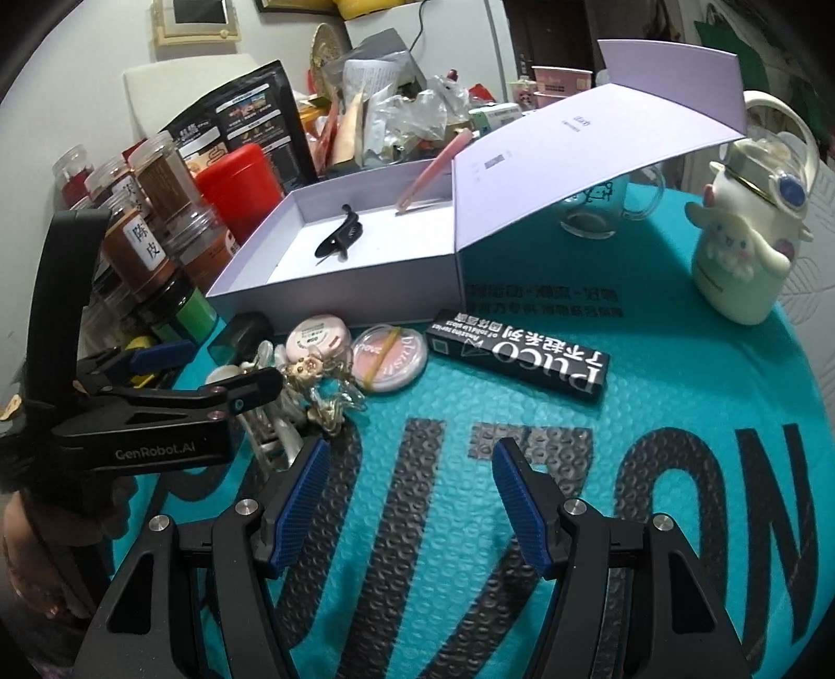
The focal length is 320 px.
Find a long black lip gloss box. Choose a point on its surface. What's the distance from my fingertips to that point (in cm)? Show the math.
Where the fingertips would meet: pixel (413, 444), depth ≈ 12.9 cm
Long black lip gloss box: pixel (569, 369), depth ≈ 16.5 cm
Ahead = object depth − fingertip depth = 16.5 − 12.9 = 3.6 cm
Right of the fingertips ≈ 8.8 cm
Down from the fingertips ≈ -2.9 cm
Total distance = √(ahead² + right² + down²) = √(3.6² + 8.8² + (-2.9)²) = 9.9 cm
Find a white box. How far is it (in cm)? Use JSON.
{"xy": [401, 265], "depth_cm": 20.3}
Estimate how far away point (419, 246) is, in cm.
30.6
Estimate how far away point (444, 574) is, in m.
0.130
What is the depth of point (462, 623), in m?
0.111
